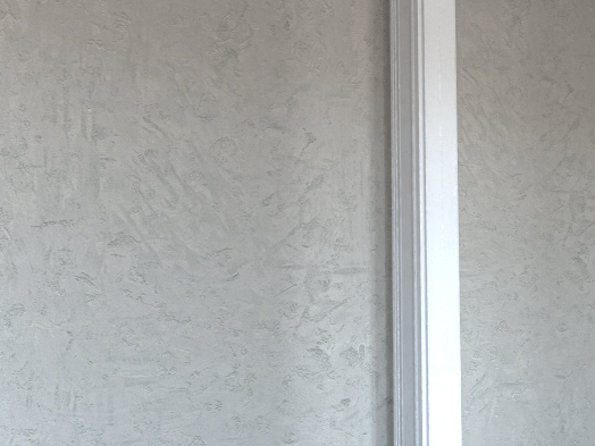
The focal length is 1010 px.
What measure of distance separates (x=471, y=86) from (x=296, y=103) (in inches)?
39.2

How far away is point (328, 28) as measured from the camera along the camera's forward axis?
4.41 m

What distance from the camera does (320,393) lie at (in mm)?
4255

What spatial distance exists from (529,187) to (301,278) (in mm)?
1407

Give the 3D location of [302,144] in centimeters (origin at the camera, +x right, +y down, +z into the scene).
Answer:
(2, -33, 430)

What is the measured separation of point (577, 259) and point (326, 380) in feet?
5.35

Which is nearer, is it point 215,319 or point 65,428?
point 65,428

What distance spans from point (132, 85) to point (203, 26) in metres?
0.40

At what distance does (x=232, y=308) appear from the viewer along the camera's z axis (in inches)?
161

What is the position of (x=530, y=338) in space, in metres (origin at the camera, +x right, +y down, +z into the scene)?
(1.15, 0.58, 4.89)

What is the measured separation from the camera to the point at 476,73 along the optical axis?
4834 millimetres

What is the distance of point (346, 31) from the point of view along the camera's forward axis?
446 cm

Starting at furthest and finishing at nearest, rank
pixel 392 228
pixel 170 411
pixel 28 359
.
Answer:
pixel 392 228
pixel 170 411
pixel 28 359

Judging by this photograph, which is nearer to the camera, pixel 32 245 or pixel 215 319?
pixel 32 245

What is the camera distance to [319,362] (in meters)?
4.26

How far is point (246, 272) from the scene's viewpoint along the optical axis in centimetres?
412

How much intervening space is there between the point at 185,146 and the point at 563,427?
94.5 inches

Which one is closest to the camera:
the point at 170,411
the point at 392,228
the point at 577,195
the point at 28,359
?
the point at 28,359

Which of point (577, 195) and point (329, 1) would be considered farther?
point (577, 195)

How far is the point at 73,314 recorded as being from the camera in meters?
3.76

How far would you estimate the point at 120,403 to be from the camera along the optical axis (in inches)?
151

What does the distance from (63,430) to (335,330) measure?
1183 millimetres

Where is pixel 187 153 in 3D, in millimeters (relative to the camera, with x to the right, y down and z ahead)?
(-422, -271, 4035)
